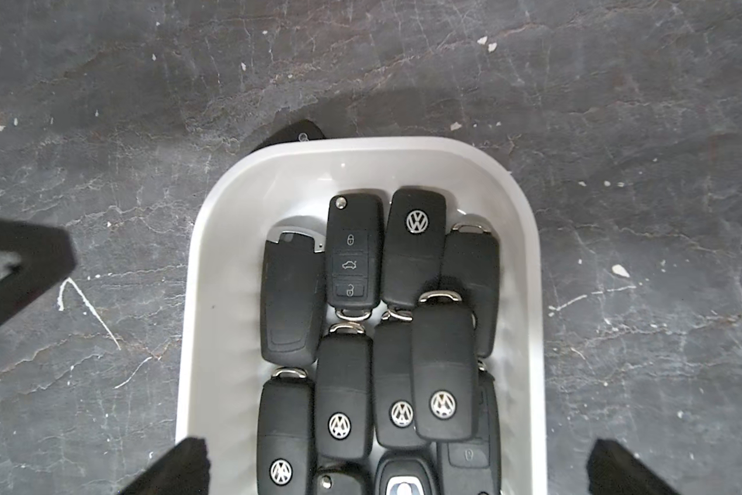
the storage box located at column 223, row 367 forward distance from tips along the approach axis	9 cm
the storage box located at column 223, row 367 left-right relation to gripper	Left
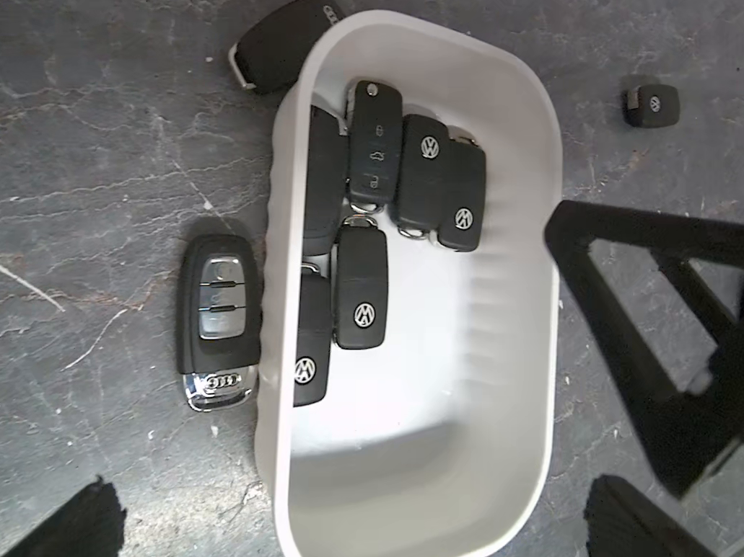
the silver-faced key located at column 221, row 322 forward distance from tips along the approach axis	13 cm
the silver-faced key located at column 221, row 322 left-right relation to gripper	Left
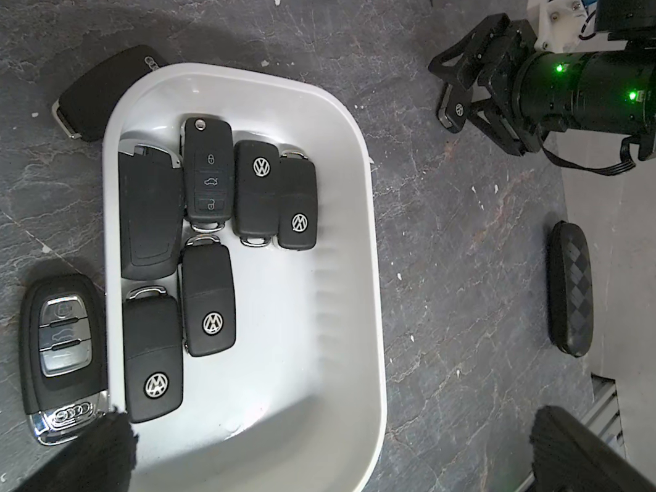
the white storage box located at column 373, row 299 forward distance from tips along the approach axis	16 cm
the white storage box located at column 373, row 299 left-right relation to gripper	Right
